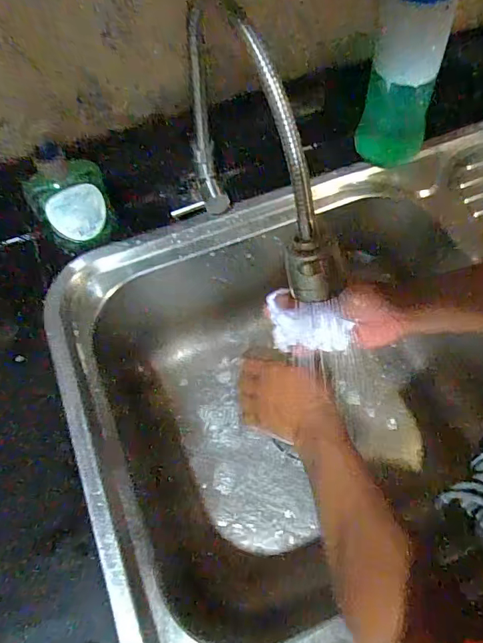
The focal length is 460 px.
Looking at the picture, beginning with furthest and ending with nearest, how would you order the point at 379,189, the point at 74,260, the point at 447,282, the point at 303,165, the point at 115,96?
the point at 379,189 → the point at 74,260 → the point at 115,96 → the point at 447,282 → the point at 303,165

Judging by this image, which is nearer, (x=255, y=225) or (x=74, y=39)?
(x=74, y=39)

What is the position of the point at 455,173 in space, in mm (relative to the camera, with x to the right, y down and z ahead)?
(288, -199, 613)

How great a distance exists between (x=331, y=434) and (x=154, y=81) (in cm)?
41.1

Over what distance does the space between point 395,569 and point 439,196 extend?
0.47 m

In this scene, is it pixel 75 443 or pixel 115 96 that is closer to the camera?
pixel 75 443

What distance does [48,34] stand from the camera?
41.8 centimetres

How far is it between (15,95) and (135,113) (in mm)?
120

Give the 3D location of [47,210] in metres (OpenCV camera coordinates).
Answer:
(-0.207, -0.119, 0.488)

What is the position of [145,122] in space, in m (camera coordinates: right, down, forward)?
(-0.109, -0.227, 0.521)

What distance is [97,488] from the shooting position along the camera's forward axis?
1.380 ft

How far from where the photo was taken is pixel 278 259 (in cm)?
63.0

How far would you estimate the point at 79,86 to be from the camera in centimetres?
46.6

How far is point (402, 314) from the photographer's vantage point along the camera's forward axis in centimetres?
43.8

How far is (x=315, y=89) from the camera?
625mm

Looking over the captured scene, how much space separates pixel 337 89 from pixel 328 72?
32 millimetres

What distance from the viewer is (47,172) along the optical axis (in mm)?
465

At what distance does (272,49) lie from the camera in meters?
0.56

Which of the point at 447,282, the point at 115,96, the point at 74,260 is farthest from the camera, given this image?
the point at 74,260

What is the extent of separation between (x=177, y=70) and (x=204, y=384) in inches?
16.16

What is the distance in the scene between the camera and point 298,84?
0.62 metres

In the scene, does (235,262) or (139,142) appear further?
(235,262)

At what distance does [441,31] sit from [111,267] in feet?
1.72
